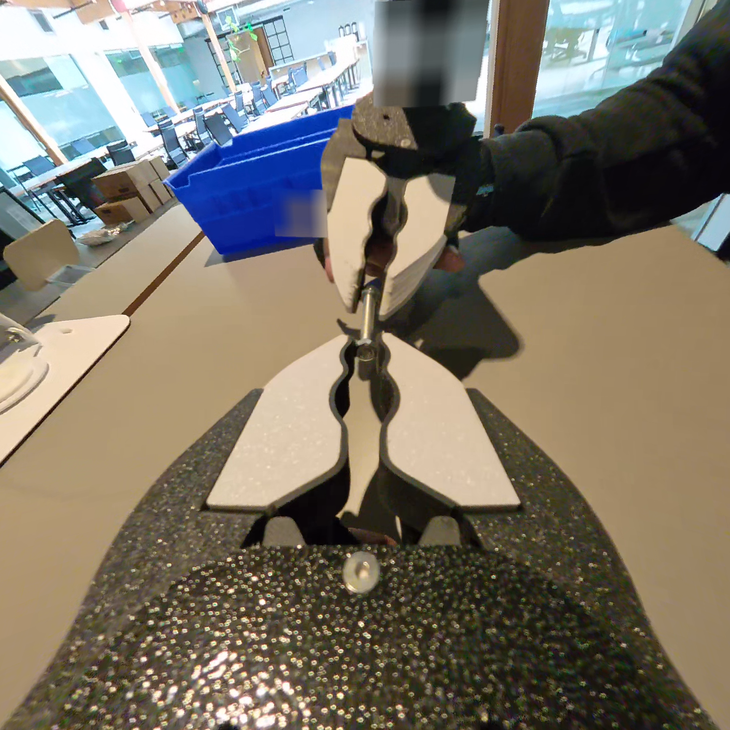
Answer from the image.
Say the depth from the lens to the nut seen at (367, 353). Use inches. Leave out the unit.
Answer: 5.2
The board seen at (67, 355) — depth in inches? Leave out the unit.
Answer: 13.1
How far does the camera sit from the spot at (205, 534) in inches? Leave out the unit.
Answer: 2.3
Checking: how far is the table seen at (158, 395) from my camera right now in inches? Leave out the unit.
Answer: 10.4
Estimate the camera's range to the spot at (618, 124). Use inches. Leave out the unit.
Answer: 10.0
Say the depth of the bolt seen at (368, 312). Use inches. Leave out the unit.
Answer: 5.7
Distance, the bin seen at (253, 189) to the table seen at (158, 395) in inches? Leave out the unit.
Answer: 10.5
